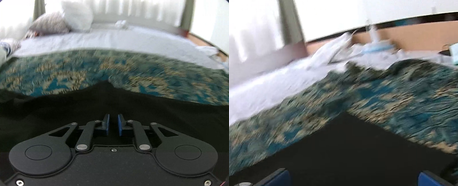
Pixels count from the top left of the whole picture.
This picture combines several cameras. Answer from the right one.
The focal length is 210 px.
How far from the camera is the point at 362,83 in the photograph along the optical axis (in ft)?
1.664

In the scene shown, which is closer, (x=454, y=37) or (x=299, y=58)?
(x=454, y=37)

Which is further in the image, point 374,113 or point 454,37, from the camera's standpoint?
point 454,37

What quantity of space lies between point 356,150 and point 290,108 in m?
0.300

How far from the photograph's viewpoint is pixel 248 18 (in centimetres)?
156.1

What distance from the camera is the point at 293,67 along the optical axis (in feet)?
4.267

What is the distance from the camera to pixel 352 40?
116.0 centimetres

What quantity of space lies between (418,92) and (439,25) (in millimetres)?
501

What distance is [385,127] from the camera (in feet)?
0.954

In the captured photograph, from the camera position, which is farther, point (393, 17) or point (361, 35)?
point (361, 35)

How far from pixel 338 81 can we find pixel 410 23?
475mm

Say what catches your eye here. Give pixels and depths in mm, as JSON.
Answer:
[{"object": "bedspread", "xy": [443, 109], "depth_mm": 282}, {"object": "pants", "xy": [357, 155], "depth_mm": 247}]

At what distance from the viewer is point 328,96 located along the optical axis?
0.520 meters

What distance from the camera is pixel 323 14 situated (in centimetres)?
133.2

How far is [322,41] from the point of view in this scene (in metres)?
1.489

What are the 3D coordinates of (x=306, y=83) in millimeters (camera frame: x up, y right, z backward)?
(34, -127, -732)

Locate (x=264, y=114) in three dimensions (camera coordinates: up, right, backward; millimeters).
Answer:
(-54, -211, -544)

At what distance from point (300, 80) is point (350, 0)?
0.558 metres
